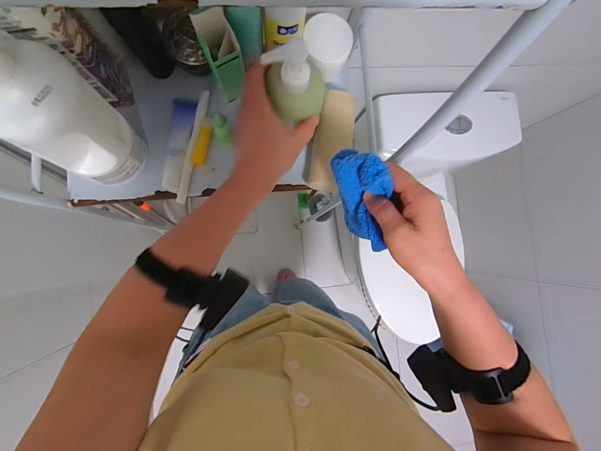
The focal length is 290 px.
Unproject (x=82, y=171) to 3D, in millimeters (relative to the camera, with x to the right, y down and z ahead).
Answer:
(-263, -65, 349)

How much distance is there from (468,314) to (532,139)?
1.043 metres

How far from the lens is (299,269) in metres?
1.346

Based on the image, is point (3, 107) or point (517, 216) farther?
point (517, 216)

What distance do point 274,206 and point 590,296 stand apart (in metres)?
1.166

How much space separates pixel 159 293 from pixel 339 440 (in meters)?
0.198

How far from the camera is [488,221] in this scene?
1.205 meters

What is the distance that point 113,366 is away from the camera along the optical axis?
23.0cm

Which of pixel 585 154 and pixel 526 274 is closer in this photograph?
pixel 585 154

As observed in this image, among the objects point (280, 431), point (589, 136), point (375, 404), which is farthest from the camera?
point (589, 136)

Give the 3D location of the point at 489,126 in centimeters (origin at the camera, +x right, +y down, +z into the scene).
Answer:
(50.4, -26.6, 77.5)

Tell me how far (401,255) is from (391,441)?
14.5cm

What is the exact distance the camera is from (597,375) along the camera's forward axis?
0.931m

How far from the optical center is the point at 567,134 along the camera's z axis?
892 mm

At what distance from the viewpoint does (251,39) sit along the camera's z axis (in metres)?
0.372

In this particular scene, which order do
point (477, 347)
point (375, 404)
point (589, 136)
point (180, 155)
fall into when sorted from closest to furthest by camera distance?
point (375, 404), point (477, 347), point (180, 155), point (589, 136)

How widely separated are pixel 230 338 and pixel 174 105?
349mm

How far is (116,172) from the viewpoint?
14.89 inches

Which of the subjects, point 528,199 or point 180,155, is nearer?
point 180,155

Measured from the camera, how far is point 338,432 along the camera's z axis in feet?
0.739

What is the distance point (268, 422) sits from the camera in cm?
22.3

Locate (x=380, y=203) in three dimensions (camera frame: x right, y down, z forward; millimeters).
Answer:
(78, -21, 284)
